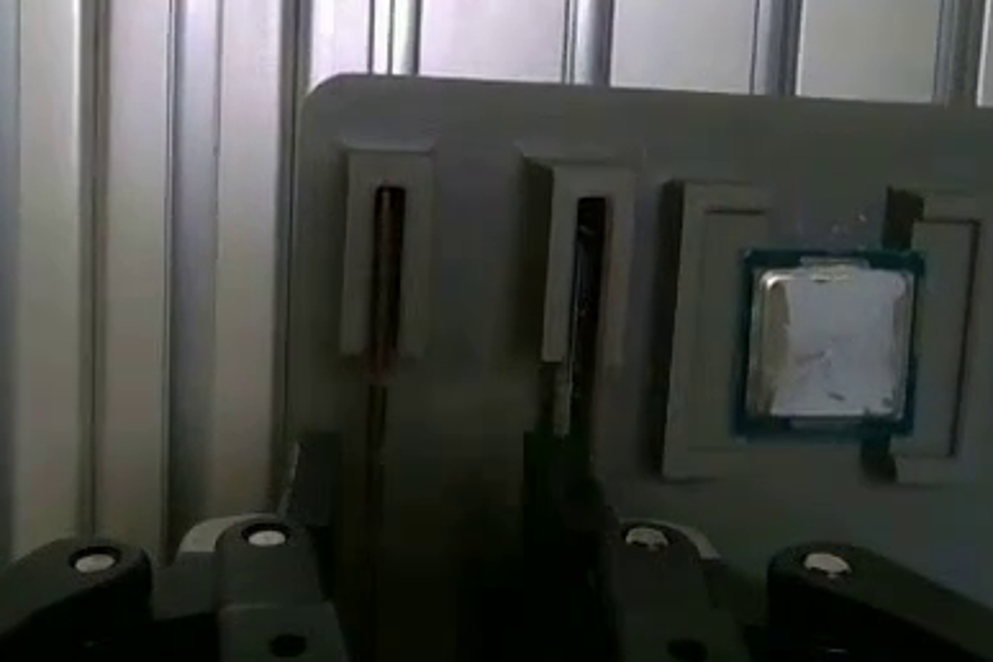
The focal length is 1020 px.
The square silver processor chip at pixel x=830, y=337 width? Measure in millimeters.
Answer: 32 mm
Report the depth value at the square silver processor chip at pixel x=830, y=337. Measure in millimeters.
Answer: 193 mm
